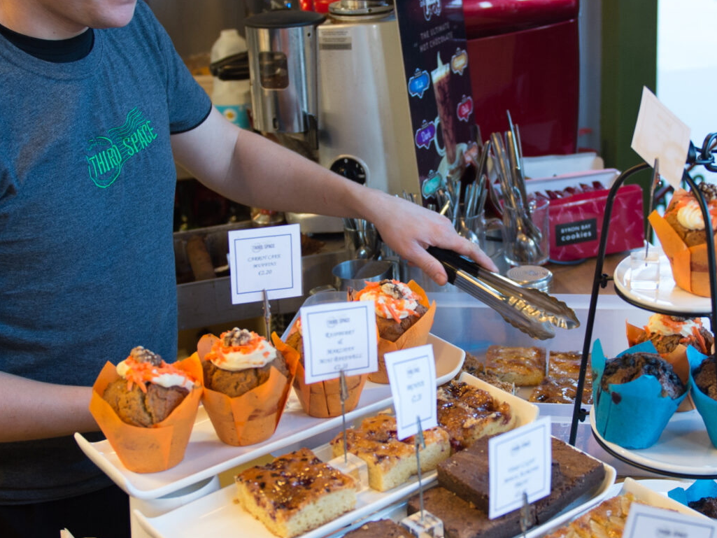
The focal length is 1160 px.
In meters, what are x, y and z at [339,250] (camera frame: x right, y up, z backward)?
(-0.03, 0.04, -2.18)

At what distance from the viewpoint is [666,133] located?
1.35 meters

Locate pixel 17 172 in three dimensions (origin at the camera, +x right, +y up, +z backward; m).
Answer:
(-0.42, 0.12, -1.46)

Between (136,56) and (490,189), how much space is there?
711 mm

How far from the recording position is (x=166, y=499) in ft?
4.15

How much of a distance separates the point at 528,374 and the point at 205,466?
571 mm

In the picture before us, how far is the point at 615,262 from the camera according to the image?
2.17m

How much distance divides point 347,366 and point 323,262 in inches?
37.8

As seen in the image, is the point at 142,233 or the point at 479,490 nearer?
the point at 479,490

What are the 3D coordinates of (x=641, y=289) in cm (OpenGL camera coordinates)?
(33, -2, -135)

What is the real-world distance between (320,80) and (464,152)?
0.29m

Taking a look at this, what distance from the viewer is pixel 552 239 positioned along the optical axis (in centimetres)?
219

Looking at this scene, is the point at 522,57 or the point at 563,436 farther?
the point at 522,57

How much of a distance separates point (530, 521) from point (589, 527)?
0.20ft

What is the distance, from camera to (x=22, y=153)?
4.79 ft

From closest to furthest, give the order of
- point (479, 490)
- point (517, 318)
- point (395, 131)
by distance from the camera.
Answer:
1. point (479, 490)
2. point (517, 318)
3. point (395, 131)

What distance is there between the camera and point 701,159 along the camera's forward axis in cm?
128

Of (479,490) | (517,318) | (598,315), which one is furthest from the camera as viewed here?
(598,315)

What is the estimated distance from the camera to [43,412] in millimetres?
1391

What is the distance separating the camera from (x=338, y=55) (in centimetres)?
206

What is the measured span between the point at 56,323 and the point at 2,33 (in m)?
0.38

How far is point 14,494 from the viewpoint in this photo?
1.69 m

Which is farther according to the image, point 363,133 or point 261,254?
point 363,133
